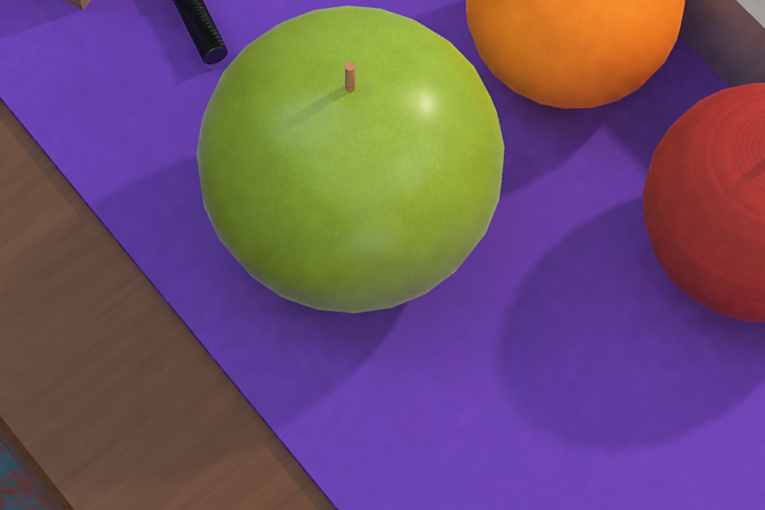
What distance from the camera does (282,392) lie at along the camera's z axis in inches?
20.78

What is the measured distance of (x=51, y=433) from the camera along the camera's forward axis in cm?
52.5

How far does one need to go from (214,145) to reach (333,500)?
9.7 cm

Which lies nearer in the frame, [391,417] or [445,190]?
[445,190]

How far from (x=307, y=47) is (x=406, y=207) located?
47mm

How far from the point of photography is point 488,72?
571 mm

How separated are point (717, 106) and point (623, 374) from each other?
76 millimetres

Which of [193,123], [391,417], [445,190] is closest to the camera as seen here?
[445,190]

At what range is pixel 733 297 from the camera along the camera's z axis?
0.51 meters

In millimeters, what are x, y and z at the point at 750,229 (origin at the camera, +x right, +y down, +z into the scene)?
(91, -6, 493)

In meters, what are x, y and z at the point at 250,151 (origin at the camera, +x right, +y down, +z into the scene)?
(-0.032, -0.025, 0.486)

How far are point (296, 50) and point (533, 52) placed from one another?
0.233 ft

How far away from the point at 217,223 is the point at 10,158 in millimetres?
87

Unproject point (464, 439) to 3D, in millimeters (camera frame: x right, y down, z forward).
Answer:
(22, 48, 523)

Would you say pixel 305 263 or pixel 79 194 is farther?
pixel 79 194

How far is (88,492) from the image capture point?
1.701ft

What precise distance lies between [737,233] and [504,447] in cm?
8.4

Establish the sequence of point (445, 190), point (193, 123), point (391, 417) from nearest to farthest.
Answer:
point (445, 190) → point (391, 417) → point (193, 123)

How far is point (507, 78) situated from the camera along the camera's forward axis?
0.54m

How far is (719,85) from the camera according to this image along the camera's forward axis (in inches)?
22.45

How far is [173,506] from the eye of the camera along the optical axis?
0.52 meters

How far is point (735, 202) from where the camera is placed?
49.4 centimetres
